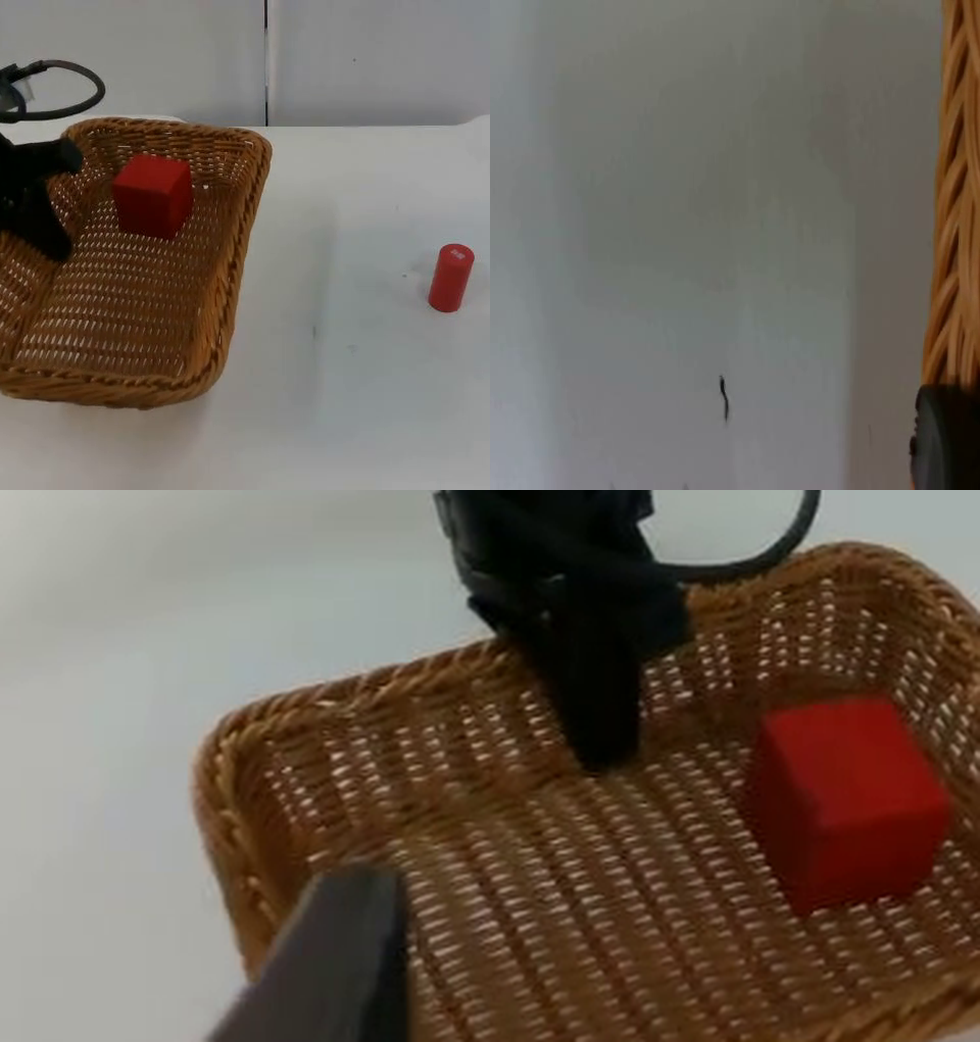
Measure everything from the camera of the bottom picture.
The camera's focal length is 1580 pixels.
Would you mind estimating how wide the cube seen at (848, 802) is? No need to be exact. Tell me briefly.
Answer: Looks like 3 in.
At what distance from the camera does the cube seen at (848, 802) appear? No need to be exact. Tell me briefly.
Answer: 23 in.
